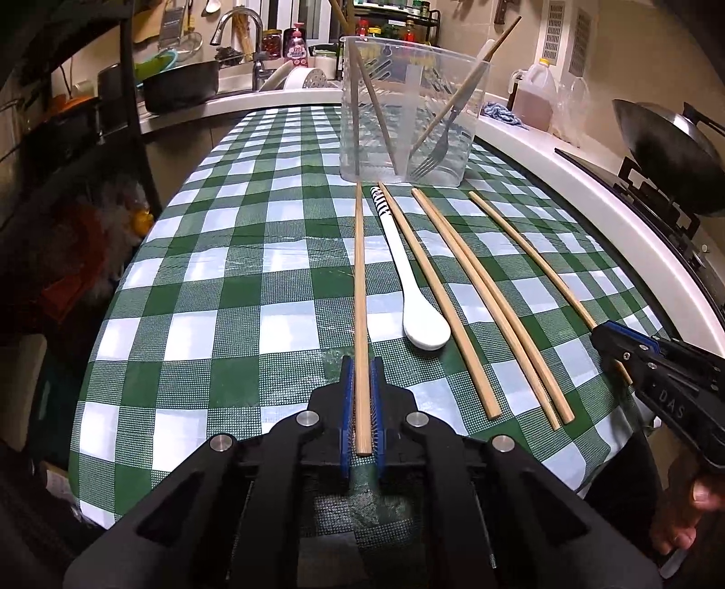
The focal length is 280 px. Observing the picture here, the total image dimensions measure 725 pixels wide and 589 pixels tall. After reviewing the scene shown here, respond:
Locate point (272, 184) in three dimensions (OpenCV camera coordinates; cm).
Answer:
(-9.3, -11.2, 25.7)

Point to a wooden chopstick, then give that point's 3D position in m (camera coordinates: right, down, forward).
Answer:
[359,272], at (-0.003, -0.014, 0.174)

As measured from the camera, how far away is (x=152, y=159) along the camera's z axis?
556 millimetres

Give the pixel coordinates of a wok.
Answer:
[666,149]

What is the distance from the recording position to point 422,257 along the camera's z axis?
0.18 m

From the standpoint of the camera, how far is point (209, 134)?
56.9cm

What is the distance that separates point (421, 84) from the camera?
20.4 cm

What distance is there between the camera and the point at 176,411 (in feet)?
0.34

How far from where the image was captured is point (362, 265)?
0.18 m

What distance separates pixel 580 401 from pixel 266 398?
0.569ft

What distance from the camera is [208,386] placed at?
4.52 inches

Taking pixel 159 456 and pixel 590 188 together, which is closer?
pixel 159 456

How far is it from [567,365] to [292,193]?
262 millimetres

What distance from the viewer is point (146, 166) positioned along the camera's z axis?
1.803 feet

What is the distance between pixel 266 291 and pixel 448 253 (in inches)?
5.07

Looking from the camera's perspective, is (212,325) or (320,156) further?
(320,156)

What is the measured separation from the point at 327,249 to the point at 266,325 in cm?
7.3

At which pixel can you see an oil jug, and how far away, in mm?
[537, 97], 547 mm

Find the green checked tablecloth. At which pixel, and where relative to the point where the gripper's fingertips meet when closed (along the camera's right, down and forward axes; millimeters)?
(226, 317), offset (-77, -22, 13)

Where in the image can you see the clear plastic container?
[408,104]

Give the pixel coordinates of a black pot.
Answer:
[181, 88]

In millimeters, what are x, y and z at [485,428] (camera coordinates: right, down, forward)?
(56, 62, 109)

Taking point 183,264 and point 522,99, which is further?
point 522,99
